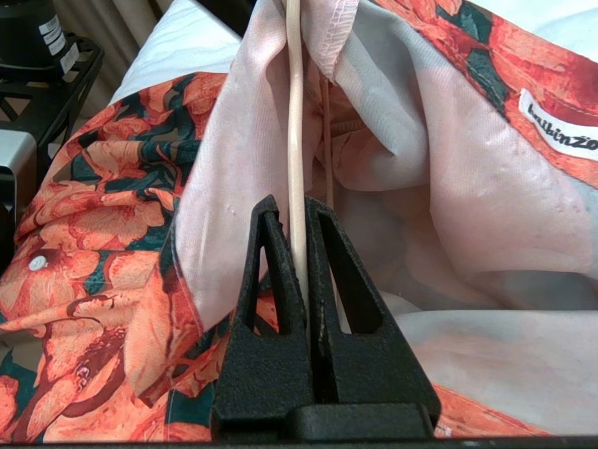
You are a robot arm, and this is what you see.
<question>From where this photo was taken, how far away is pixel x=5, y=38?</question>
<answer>Roughly 48 cm</answer>
